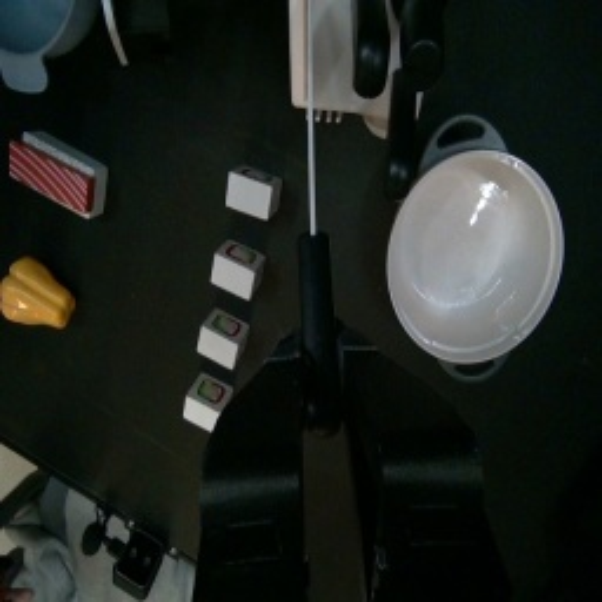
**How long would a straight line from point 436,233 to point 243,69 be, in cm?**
19.2 centimetres

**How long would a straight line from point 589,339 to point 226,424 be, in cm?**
34.5 centimetres

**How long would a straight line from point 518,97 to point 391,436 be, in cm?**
28.1 centimetres

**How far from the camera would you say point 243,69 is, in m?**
0.309 metres

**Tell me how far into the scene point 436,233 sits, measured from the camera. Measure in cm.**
30.7 centimetres

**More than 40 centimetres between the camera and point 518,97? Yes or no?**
no

